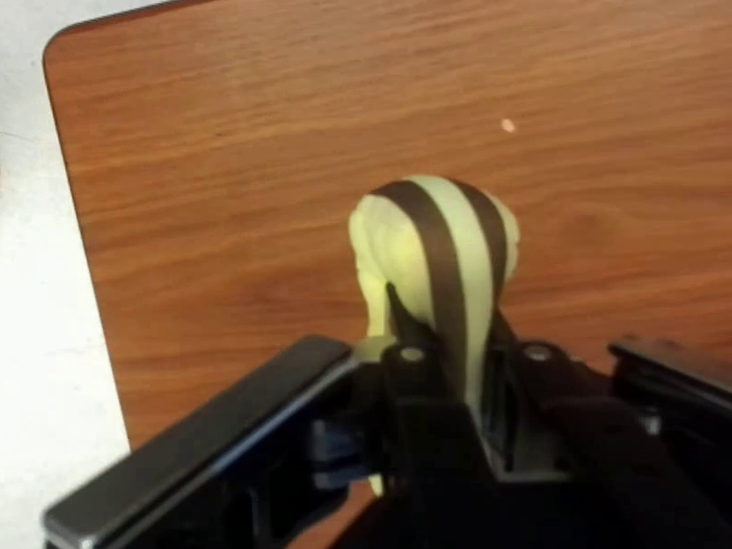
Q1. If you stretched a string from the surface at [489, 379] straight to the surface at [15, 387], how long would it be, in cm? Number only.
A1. 112.6

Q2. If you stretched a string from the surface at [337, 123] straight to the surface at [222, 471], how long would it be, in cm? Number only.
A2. 19.7

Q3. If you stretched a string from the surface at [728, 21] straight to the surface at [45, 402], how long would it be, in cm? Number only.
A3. 109.8

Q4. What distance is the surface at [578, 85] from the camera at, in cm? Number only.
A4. 26.0

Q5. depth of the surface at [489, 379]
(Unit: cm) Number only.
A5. 13.9

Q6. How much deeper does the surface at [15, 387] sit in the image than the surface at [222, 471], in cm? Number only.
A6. 98.0

